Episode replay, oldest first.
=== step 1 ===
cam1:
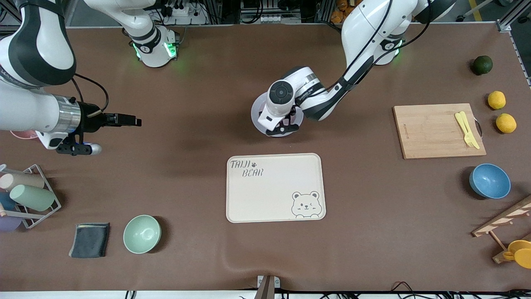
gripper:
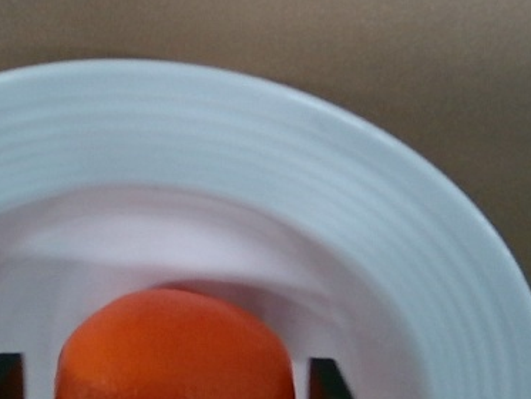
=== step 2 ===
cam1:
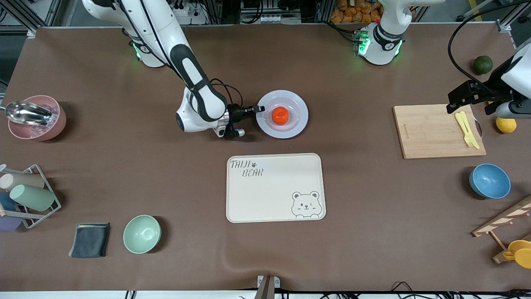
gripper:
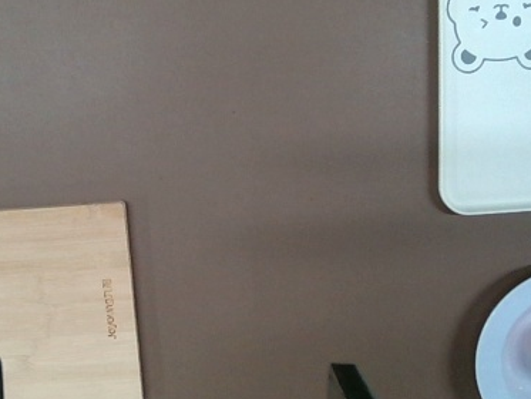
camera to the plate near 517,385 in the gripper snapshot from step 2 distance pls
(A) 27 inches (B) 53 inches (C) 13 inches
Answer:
A
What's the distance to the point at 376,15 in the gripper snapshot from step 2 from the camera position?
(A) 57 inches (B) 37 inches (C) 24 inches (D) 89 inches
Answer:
C
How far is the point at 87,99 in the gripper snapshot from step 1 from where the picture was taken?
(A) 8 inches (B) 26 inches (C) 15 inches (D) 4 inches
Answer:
D
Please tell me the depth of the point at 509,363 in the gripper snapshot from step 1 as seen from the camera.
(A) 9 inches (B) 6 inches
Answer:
B
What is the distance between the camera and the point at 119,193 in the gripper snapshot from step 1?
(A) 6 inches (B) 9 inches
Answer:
A
